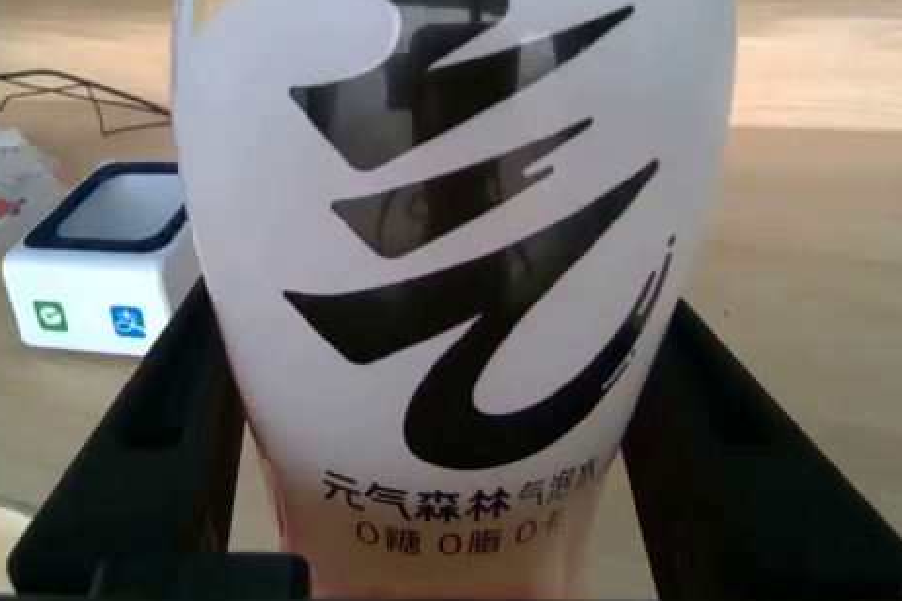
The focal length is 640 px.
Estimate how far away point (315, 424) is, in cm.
8.1
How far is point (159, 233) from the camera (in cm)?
32.2
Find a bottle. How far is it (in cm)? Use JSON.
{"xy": [451, 84], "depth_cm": 5.9}
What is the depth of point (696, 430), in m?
0.08
